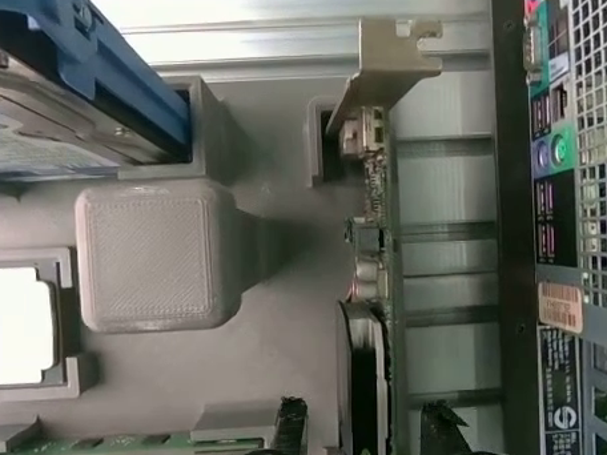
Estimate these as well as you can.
In camera coordinates, the spot at (33, 117) has a depth of fourteen centimetres.
In camera coordinates, the silver bracket located at (386, 65) has a depth of twelve centimetres.
In camera coordinates, the spot at (545, 381) has a depth of twenty-two centimetres.
In camera coordinates, the spot at (292, 80) has a depth of twenty-four centimetres.
In camera coordinates, the spot at (60, 109) has a depth of thirteen centimetres.
In camera coordinates, the spot at (597, 375) has a depth of twenty-one centimetres.
The camera sees the spot at (565, 139) at a depth of nineteen centimetres.
